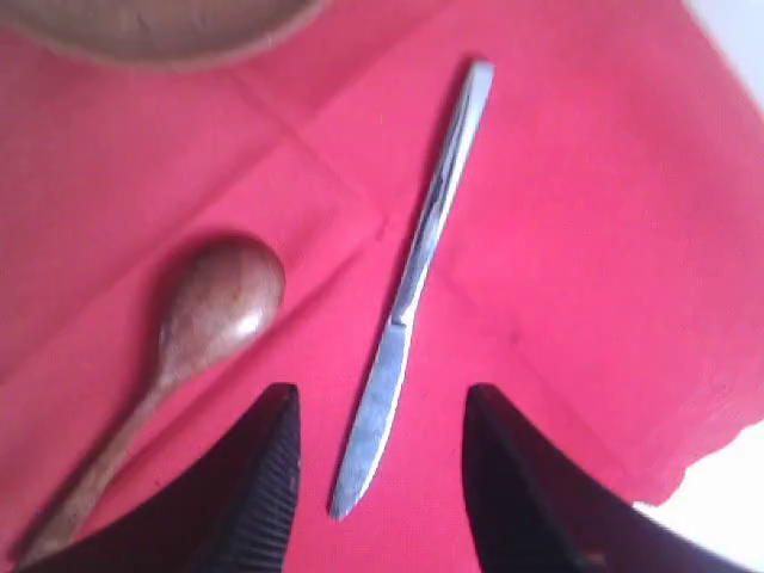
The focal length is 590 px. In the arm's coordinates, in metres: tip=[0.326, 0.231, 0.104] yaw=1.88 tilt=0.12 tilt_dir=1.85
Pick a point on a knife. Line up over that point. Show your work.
Knife: pixel (375, 414)
Where the gripper would land: (340, 239)
Gap right in the image ≈ 0.015 m
Gap up in the image ≈ -0.076 m
Image right, in the arm's axes = (cos(yaw), sin(yaw)) = (cos(1.88), sin(1.88)) = (-0.304, 0.953)
Image up, in the arm's axes = (-sin(yaw), cos(yaw)) = (-0.953, -0.304)
Move = gap right × image right + gap up × image up = 0.015 × (-0.304, 0.953) + (-0.076) × (-0.953, -0.304) = (0.068, 0.037) m
Target = tip + move = (0.326, 0.231) + (0.068, 0.037) = (0.394, 0.268) m
Length of the move = √(0.068² + 0.037²) = 0.077 m
Lined up before the move (within 0.02 m)? 0.077 ≥ 0.02, so no
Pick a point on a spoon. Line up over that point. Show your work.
Spoon: pixel (227, 299)
Where the gripper would land: (340, 239)
Gap right in the image ≈ -0.042 m
Gap up in the image ≈ -0.017 m
Image right, in the arm's axes = (cos(yaw), sin(yaw)) = (cos(1.88), sin(1.88)) = (-0.304, 0.953)
Image up, in the arm's axes = (-sin(yaw), cos(yaw)) = (-0.953, -0.304)
Move = gap right × image right + gap up × image up = -0.042 × (-0.304, 0.953) + (-0.017) × (-0.953, -0.304) = (0.029, -0.035) m
Target = tip + move = (0.326, 0.231) + (0.029, -0.035) = (0.355, 0.196) m
Length of the move = √(0.029² + (-0.035)²) = 0.045 m
Lined up before the move (within 0.02 m)? 0.045 ≥ 0.02, so no
